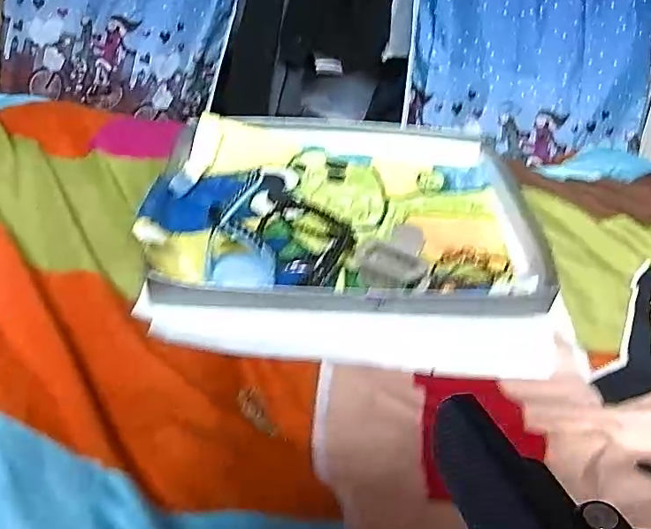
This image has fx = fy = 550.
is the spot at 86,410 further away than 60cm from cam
No.

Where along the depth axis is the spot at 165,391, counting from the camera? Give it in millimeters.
It's roughly 334mm from the lens.

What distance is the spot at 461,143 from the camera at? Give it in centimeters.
Looks like 60.6cm.

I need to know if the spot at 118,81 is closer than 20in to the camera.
No.

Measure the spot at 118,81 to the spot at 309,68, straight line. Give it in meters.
Somewhere around 0.459m.

